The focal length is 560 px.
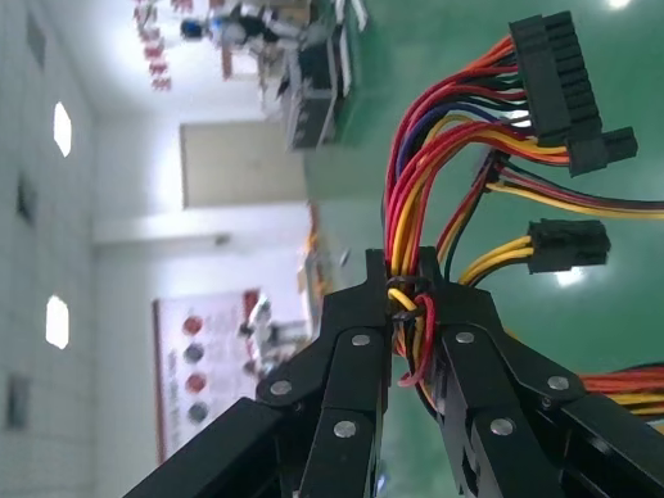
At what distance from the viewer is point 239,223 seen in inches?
328.49

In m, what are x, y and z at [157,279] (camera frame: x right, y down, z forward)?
(-2.459, 0.433, 8.059)

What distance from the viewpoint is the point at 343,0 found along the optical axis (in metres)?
5.68

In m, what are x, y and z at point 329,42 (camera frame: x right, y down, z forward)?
(-0.019, -2.221, 6.075)

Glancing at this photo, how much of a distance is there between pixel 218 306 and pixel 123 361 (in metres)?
1.48

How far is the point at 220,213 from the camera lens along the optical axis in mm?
8270

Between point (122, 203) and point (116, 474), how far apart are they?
3653mm

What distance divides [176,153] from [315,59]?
3004 mm

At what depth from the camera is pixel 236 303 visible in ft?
27.49

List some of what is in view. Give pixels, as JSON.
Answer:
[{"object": "wide black plug", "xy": [550, 82]}]

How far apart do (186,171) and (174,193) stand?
364 millimetres

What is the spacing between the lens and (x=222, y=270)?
8.27 m

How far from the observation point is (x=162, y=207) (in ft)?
26.66

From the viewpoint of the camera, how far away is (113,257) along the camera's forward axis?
795.1cm

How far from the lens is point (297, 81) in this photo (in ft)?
20.44
